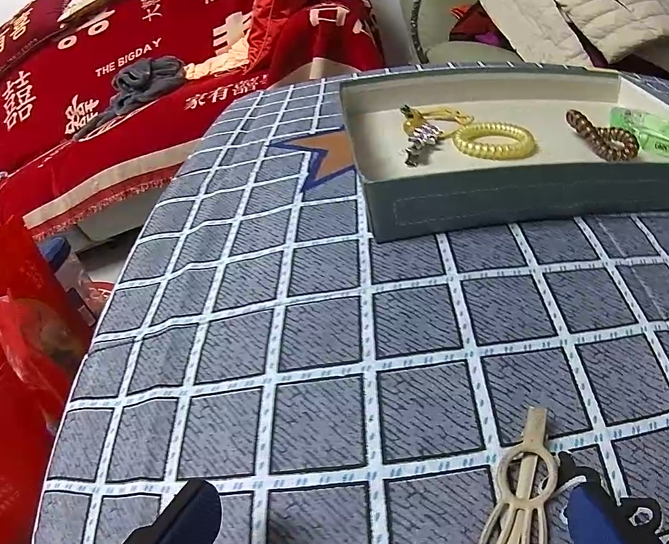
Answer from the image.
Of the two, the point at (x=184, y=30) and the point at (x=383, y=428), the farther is the point at (x=184, y=30).
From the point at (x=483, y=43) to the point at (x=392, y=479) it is 95.2 cm.
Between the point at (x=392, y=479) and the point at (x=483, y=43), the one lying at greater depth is the point at (x=483, y=43).
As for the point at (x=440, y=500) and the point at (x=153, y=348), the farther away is the point at (x=153, y=348).
